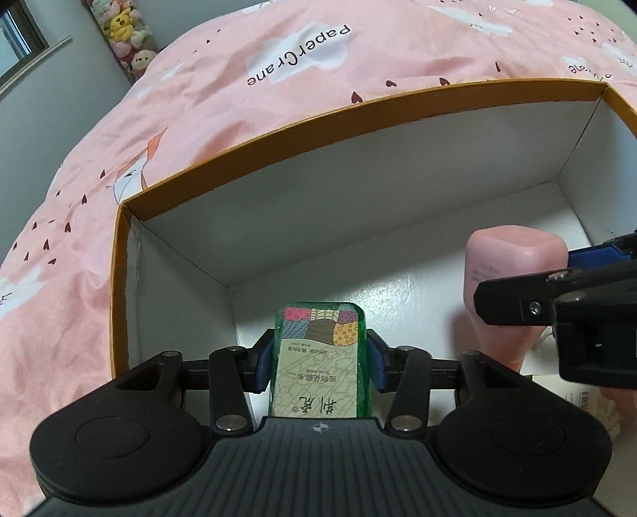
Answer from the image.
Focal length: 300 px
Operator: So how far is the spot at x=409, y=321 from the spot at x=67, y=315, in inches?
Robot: 10.7 inches
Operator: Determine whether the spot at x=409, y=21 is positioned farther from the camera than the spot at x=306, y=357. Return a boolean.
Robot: true
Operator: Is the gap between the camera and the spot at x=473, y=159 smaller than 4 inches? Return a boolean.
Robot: false
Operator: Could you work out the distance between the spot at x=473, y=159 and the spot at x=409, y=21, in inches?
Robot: 12.7 inches
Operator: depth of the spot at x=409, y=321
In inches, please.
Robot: 7.1 inches
